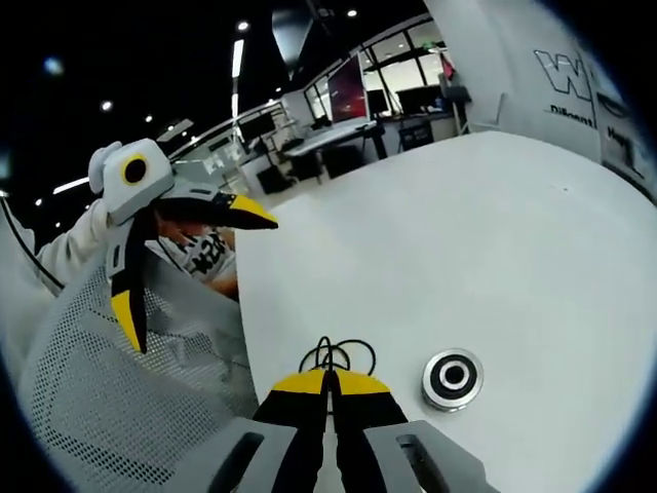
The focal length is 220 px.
Relative to the shiny grooved metal wheel at pixel x=453, y=379, how far back does the surface at x=451, y=261 sit? A rough figure will do. Reply in plain English.
Subtracting the depth of the shiny grooved metal wheel at pixel x=453, y=379 from that of the surface at x=451, y=261 gives 10 cm.
Camera-wise, the surface at x=458, y=386 or the surface at x=293, y=222, which is closer? Reply in plain English.
In the comparison between the surface at x=458, y=386 and the surface at x=293, y=222, the closer to the camera is the surface at x=458, y=386.
How far does the shiny grooved metal wheel at pixel x=453, y=379 sit from the surface at x=298, y=266? A rough figure will do. Reply in plain English.
As the crow flies, the surface at x=298, y=266 to the shiny grooved metal wheel at pixel x=453, y=379 is 22 cm.
What's the depth of the surface at x=298, y=266 in this frame? A rough figure will do. Reply in plain English.
Looking through the camera, the surface at x=298, y=266 is about 28 cm away.
distance camera the surface at x=414, y=122
A rough figure will do. Reply in plain English.
The depth at the surface at x=414, y=122 is 153 cm.
From where this photo was taken, how far away is the surface at x=391, y=136? A rough figure will do. Reply in plain English.
The distance from the camera to the surface at x=391, y=136 is 157 cm.
